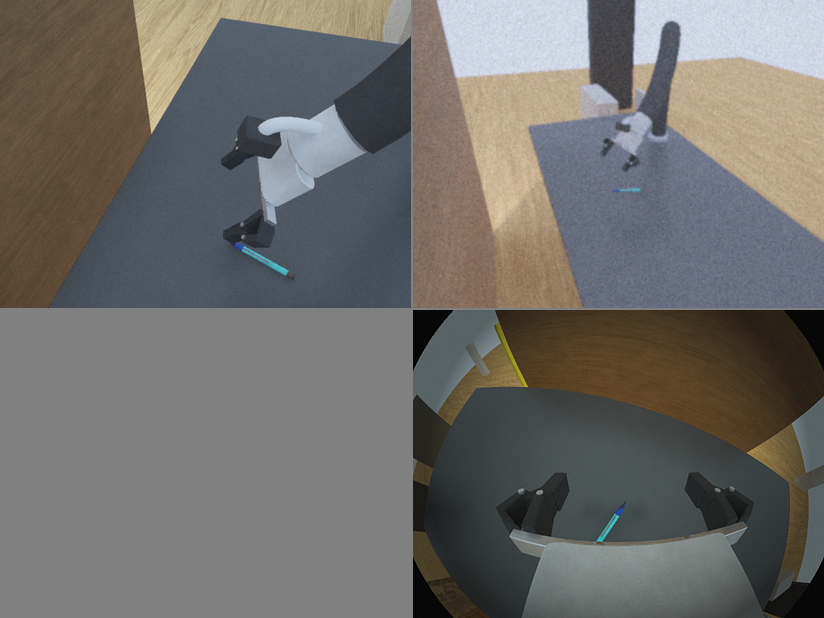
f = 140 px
Relative to the camera, the pen @ column 611, row 523 sits at a depth of 20 cm.
The real-world distance between the pen @ column 611, row 523 and the spot at column 526, row 593 is approximately 23 cm.
In this photo, of the spot at column 608, row 314 and the spot at column 526, row 593, the more distant one is the spot at column 608, row 314.
